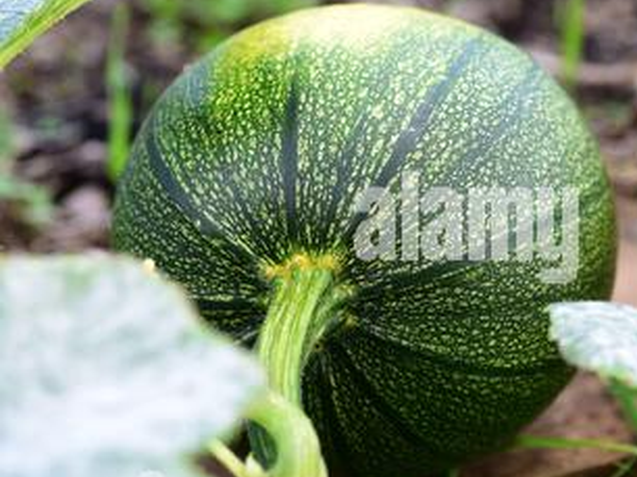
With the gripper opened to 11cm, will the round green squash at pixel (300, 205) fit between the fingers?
No

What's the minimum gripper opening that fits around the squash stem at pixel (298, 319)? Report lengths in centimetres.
2.3cm

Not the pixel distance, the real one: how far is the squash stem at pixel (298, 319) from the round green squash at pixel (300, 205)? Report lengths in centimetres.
5.3cm

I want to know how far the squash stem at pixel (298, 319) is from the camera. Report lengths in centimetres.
72.4cm

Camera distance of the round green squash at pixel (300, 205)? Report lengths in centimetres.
75.5cm

